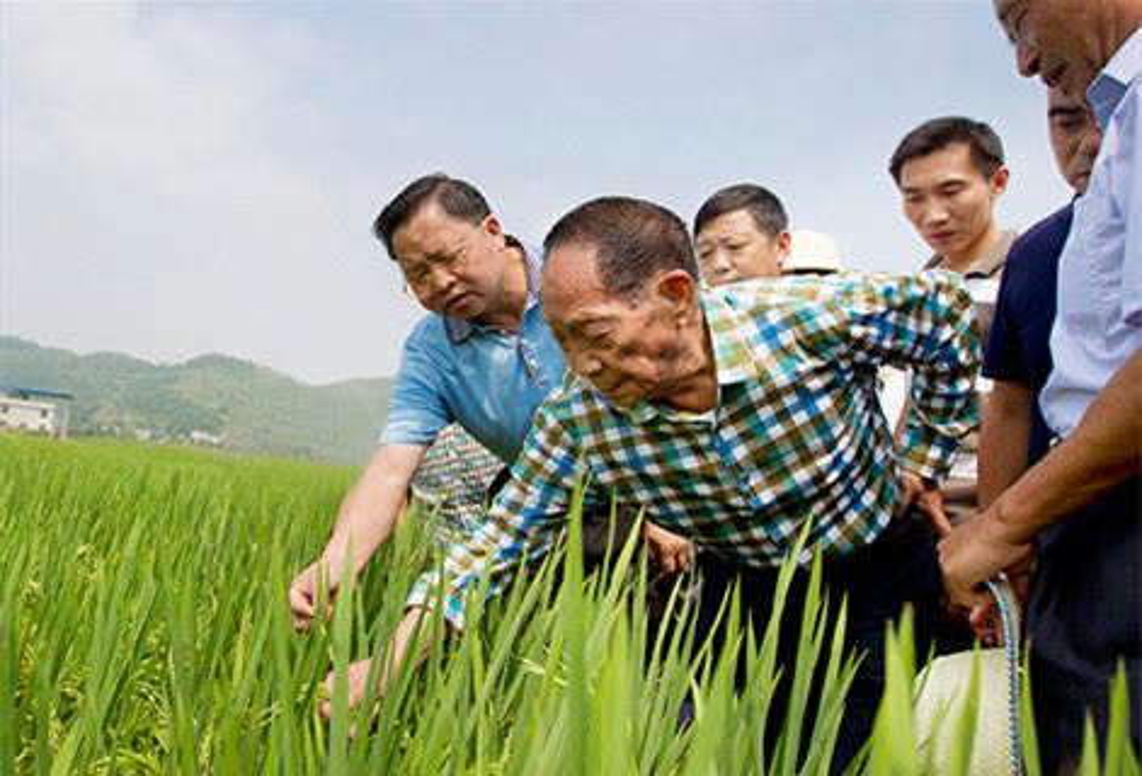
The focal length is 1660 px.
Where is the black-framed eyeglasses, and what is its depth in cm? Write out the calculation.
Position in the image: (437, 263)
Opposite edges: (403, 292), (486, 219)
Apparent span = sqrt((486 - 403)^2 + (292 - 219)^2) = 111 px
Actual span: about 15.4 cm
Distance from the camera = focal length * actual span / apparent span = 1660 * 15.4 / 111 = 230.3 cm
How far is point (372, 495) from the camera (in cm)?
226.4
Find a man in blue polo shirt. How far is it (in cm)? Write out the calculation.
Position in the image: (444, 360)
Opposite edges: (304, 626), (493, 219)
Apparent span = sqrt((493 - 304)^2 + (626 - 219)^2) = 449 px
Actual span: about 64.3 cm
Distance from the camera = focal length * actual span / apparent span = 1660 * 64.3 / 449 = 237.7 cm
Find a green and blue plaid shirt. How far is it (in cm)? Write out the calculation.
Position in the image: (755, 432)
Opposite edges: (410, 597), (973, 340)
Apparent span = sqrt((973 - 410)^2 + (597 - 340)^2) = 619 px
Actual span: about 73.2 cm
Distance from the camera = focal length * actual span / apparent span = 1660 * 73.2 / 619 = 196.3 cm
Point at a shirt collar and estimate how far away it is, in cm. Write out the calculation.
Position in the image: (529, 304)
Opposite edges: (452, 340), (539, 260)
Apparent span = sqrt((539 - 452)^2 + (340 - 260)^2) = 118 px
Actual span: about 17.0 cm
Distance from the camera = focal length * actual span / apparent span = 1660 * 17.0 / 118 = 239.2 cm
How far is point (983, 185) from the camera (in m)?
2.470
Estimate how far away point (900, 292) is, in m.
1.952
